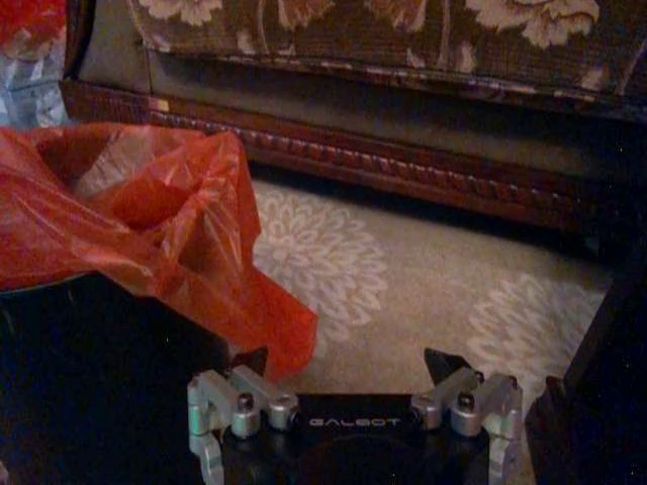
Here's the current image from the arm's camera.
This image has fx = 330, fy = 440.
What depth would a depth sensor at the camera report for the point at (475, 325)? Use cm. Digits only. 58.6
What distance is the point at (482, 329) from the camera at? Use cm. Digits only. 58.2
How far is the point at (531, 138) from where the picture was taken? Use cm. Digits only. 62.8
